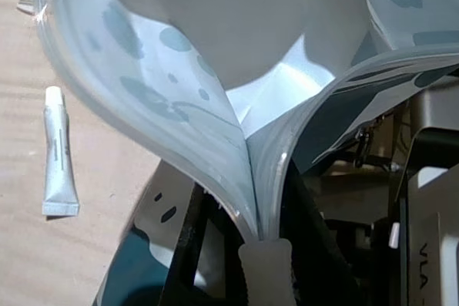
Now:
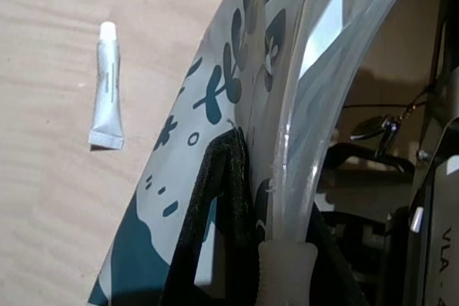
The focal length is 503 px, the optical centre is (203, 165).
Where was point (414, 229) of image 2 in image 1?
[393, 245]
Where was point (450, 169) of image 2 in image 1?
[421, 182]
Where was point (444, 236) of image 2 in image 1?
[421, 251]
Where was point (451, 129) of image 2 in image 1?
[419, 140]
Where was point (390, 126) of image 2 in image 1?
[363, 136]
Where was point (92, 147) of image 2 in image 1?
[48, 217]
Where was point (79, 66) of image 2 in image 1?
[28, 134]
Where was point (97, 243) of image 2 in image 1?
out of view
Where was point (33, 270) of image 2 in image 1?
out of view
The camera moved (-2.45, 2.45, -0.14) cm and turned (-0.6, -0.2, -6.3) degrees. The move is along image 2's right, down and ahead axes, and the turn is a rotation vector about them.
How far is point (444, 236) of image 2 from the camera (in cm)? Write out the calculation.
Match in image 1: (421, 251)
Lens distortion: small
With the camera's turn undone = (421, 251) rotated by (0.6, 0.2, 6.3) degrees = (412, 269)
Disparity in y = 269 - 236 = 33 px
Pixels from centre = 269 - 165 = 104 px
Depth = (focal length * move down - pixels from centre * move ahead) / disparity = (503 * 2.45 - 104 * (-0.14)) / 33 = (1232.35 - (-14.56)) / 33 = 1246.91 / 33 = 37.8 cm
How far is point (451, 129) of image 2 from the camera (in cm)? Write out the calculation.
Match in image 1: (419, 140)
Lens distortion: small
With the camera's turn undone = (419, 140) rotated by (0.6, 0.2, 6.3) degrees = (423, 159)
Disparity in y = 159 - 129 = 30 px
Pixels from centre = 159 - 165 = -6 px
Depth = (focal length * move down - pixels from centre * move ahead) / disparity = (503 * 2.45 - (-6) * (-0.14)) / 30 = (1232.35 - 0.84) / 30 = 1231.51 / 30 = 41.1 cm
